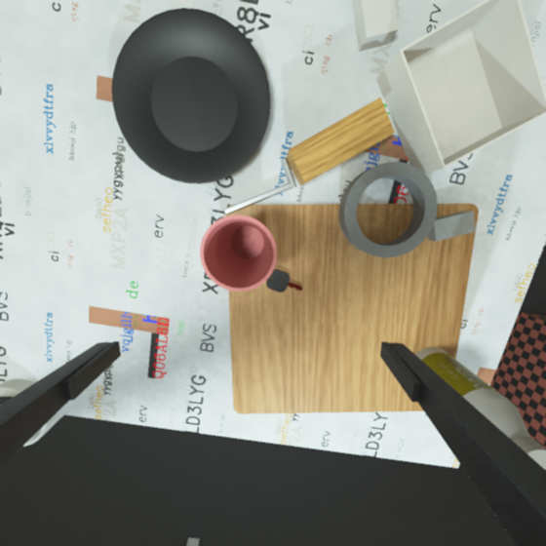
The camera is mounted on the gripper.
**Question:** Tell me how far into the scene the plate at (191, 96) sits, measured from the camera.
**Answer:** 28.6 cm.

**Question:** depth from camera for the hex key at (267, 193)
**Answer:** 30.5 cm.

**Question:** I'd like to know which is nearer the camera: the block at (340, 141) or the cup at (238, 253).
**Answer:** The block.

